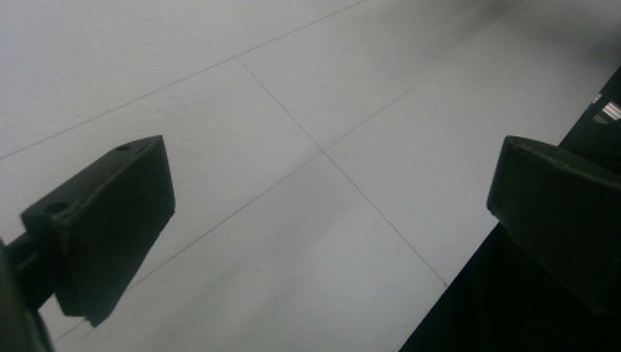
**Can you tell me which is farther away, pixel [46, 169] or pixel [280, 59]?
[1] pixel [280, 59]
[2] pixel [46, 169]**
1

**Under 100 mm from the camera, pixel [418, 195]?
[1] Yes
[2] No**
2

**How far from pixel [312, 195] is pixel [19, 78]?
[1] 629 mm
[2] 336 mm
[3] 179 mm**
3

